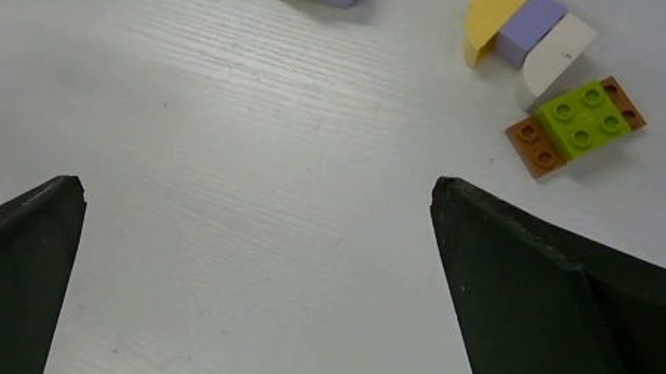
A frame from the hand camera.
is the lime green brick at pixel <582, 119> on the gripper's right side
yes
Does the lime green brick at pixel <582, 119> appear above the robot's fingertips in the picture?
yes
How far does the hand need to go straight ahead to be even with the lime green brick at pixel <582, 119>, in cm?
10.8 centimetres
